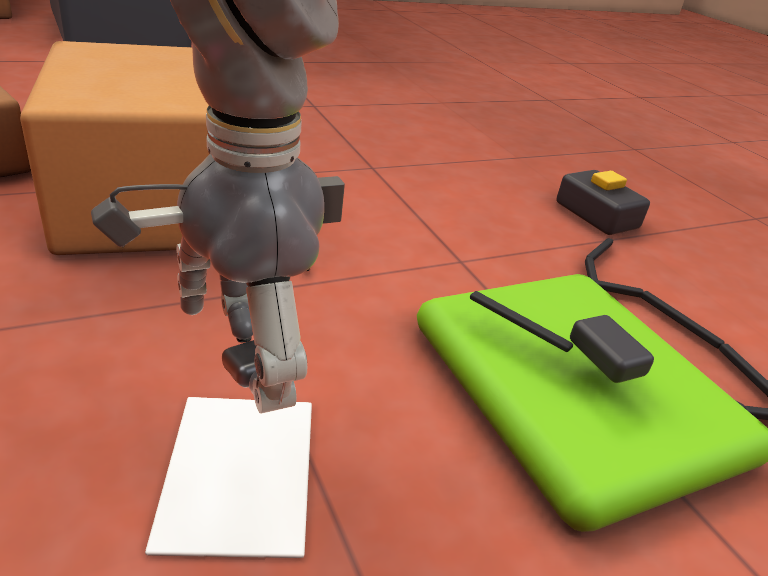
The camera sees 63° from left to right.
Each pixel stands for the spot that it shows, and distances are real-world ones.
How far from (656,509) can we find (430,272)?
43.9cm

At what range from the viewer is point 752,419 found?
0.67 metres

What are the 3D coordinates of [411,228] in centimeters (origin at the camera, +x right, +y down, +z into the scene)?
(4.5, -9.7, 103.0)

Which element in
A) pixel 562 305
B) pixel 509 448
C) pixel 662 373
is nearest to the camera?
pixel 509 448

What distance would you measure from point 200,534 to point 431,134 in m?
1.06

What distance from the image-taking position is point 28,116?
28.85 inches

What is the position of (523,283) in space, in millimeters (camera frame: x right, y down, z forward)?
(187, -6, 845)

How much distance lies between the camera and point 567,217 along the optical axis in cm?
113.6

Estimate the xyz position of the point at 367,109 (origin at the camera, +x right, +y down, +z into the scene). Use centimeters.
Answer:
(-3.9, -42.1, 148.2)

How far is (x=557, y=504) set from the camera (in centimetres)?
57.9

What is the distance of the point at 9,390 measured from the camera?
0.64m

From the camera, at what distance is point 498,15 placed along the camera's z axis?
2.66 metres

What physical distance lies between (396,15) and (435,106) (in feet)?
3.38

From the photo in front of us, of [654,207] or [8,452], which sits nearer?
[8,452]

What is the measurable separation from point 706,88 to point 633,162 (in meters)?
0.90

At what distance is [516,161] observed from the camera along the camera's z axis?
1329 mm

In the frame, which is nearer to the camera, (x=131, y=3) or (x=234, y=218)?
(x=234, y=218)

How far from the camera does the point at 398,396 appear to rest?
0.70m

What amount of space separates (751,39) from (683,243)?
2.45 meters

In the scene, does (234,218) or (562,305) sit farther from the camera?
(562,305)

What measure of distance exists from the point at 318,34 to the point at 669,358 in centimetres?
58.9

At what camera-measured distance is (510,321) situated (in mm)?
711

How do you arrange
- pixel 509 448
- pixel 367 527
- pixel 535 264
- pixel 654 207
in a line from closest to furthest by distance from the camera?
pixel 367 527
pixel 509 448
pixel 535 264
pixel 654 207
